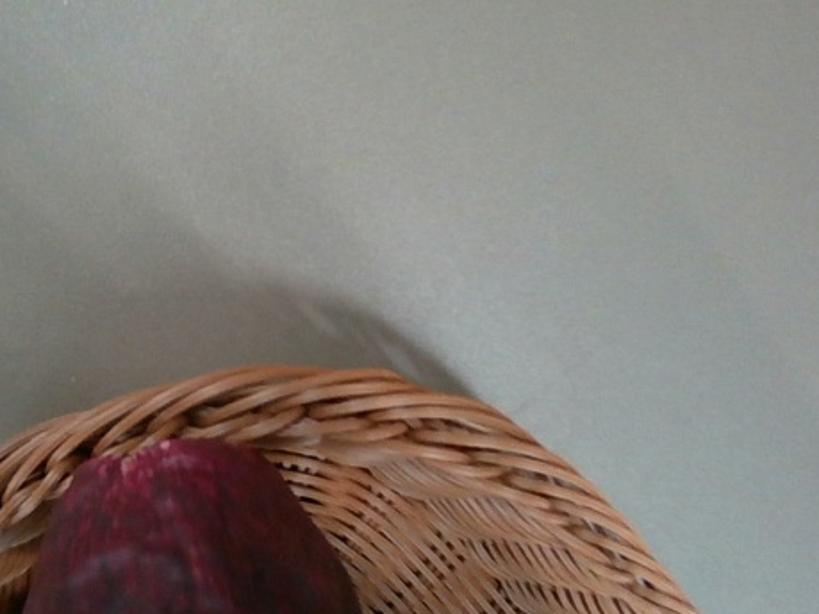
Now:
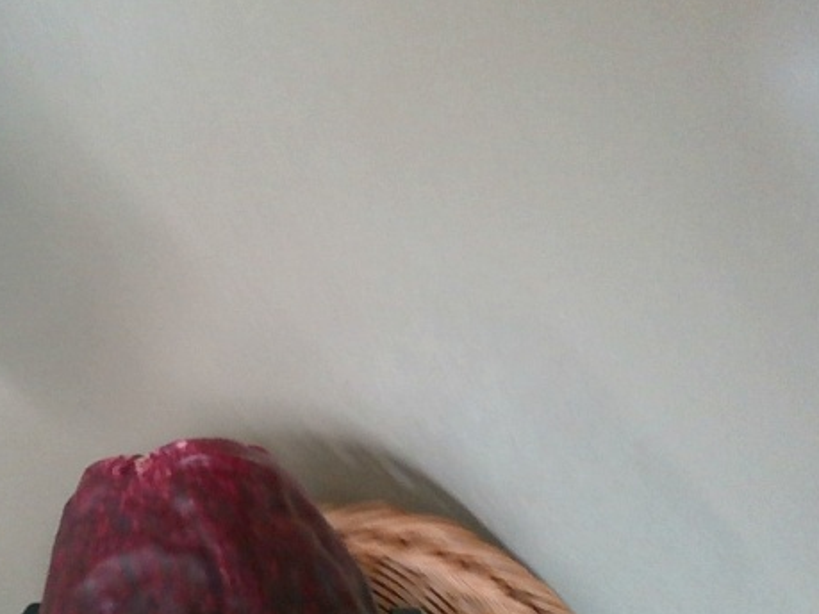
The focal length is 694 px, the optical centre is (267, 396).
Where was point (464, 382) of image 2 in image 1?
[514, 220]
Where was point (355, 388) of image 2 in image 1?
[350, 213]
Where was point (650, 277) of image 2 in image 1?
[806, 75]
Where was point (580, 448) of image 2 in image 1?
[667, 339]
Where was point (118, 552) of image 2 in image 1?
moved
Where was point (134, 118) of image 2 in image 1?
out of view
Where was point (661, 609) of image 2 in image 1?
[741, 581]
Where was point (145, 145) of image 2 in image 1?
out of view
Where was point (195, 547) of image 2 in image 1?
moved
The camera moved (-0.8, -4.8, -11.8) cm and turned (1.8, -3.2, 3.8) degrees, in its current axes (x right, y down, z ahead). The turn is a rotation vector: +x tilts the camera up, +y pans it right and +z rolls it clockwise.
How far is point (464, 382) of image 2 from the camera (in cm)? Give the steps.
Match in image 1: (514, 220)
Lens distortion: small
Corrected for the turn = (514, 220) rotated by (-1.8, 3.2, -3.8) degrees = (545, 222)
Shift in y = 222 - 382 = -160 px
Pixels from centre = 222 - 396 = -174 px
Depth = (focal length × move down - pixels from centre × move ahead) / shift = (694 × (-4.8) - (-174) × (-11.8)) / (-160) = (-3331.2 - 2053.2) / (-160) = -5384.4 / (-160) = 33.7 cm
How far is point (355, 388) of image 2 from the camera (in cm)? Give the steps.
Match in image 1: (350, 213)
Lens distortion: small
Corrected for the turn = (350, 213) rotated by (-1.8, 3.2, -3.8) degrees = (377, 228)
Shift in y = 228 - 388 = -160 px
Pixels from centre = 228 - 396 = -168 px
Depth = (focal length × move down - pixels from centre × move ahead) / shift = (694 × (-4.8) - (-168) × (-11.8)) / (-160) = (-3331.2 - 1982.4) / (-160) = -5313.6 / (-160) = 33.2 cm
